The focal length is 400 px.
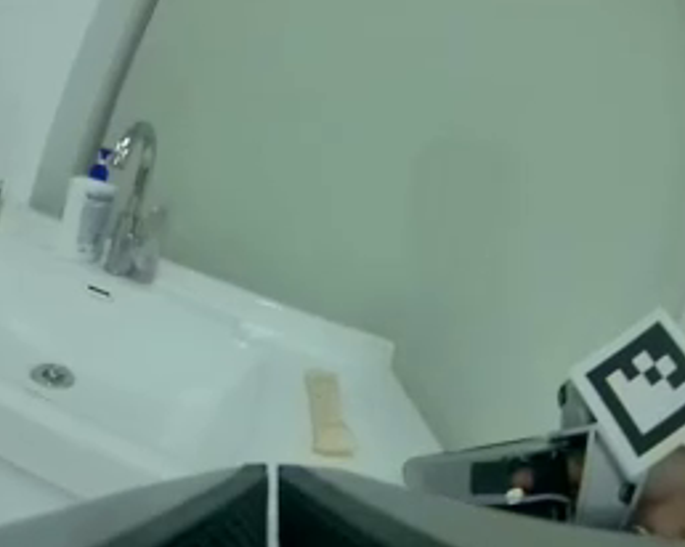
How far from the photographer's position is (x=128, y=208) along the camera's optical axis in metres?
0.602

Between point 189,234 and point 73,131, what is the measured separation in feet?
1.125

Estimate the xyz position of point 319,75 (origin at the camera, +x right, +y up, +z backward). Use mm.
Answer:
(-41, 433, -823)

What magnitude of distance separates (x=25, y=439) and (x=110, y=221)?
1.603ft

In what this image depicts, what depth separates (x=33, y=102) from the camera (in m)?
0.616

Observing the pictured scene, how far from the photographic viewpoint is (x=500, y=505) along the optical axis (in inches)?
8.34

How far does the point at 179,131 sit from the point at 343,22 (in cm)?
44.3

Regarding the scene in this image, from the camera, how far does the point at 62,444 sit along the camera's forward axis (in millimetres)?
217

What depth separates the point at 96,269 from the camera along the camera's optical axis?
1.974 ft

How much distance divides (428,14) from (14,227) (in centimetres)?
99.8

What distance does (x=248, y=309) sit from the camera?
2.327 ft

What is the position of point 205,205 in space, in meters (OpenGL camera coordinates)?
(-0.296, 0.150, -0.832)

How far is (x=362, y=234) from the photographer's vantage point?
87.2 centimetres

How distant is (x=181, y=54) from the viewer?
78.7 cm

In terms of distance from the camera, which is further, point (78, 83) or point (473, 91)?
point (473, 91)

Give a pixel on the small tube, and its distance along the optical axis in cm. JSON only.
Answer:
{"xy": [330, 418], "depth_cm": 46.0}

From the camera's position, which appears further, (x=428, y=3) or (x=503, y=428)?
(x=503, y=428)

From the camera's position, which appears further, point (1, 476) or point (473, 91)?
point (473, 91)
